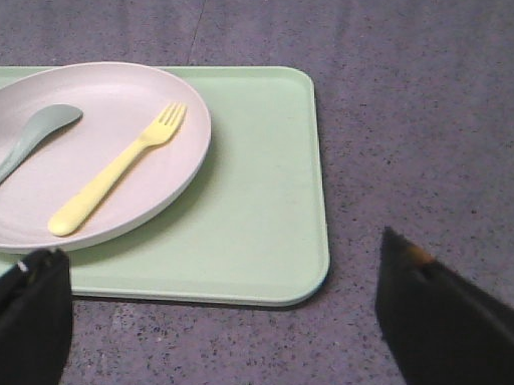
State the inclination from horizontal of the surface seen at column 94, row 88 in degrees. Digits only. 32
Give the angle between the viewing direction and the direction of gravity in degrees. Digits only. 45
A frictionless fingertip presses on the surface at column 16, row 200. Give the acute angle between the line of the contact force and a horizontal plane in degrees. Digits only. 88
